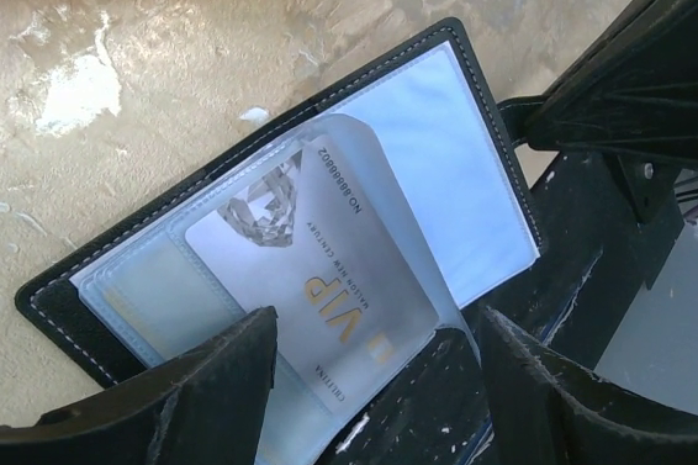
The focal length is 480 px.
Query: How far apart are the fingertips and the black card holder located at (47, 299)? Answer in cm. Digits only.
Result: 8.7
